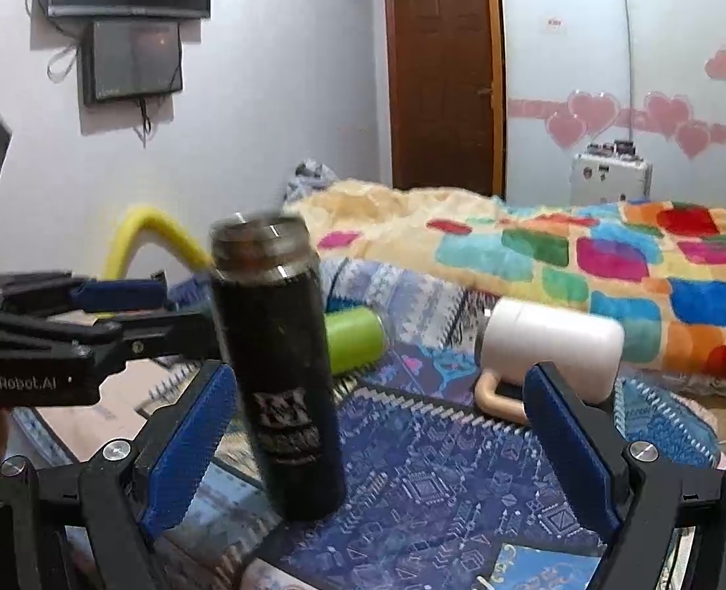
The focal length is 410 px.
The white mug at (554, 346) and the spot at (245, 295): which is further from the camera?
The white mug at (554, 346).

Estimate depth: the spot at (283, 52). Give it in meters.
1.83 m.

Relative to the camera, is the spot at (191, 262) farther off than the spot at (471, 129)? Write 1 for yes and 0 for no.
0

Which is the far one, the spot at (126, 135) or the spot at (706, 359)?
The spot at (126, 135).

What's the depth to the spot at (447, 58)? Give it in meters.
2.46 m.

